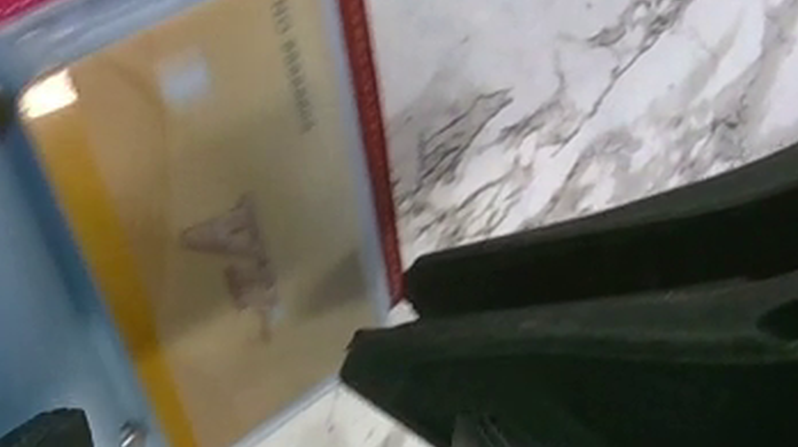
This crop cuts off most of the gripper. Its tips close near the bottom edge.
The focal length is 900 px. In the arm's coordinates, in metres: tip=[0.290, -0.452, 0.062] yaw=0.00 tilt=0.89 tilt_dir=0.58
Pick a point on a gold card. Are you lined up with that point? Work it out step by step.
Gold card: pixel (193, 143)
Where the gripper would land if it went straight down: (151, 371)
Error right in the image ≈ 0.010 m
Error up in the image ≈ 0.042 m
Image right, in the arm's axes = (cos(yaw), sin(yaw)) = (cos(0.00), sin(0.00)) = (1.000, 0.000)
Image up, in the arm's axes = (-sin(yaw), cos(yaw)) = (0.000, 1.000)
Move = error right × image right + error up × image up = 0.010 × (1.000, 0.000) + 0.042 × (0.000, 1.000) = (0.010, 0.042) m
Target = tip + move = (0.290, -0.452) + (0.010, 0.042) = (0.300, -0.410) m
Distance to move = √(0.010² + 0.042²) = 0.043 m
Lined up (within 0.02 m)? 0.043 ≥ 0.02, so no
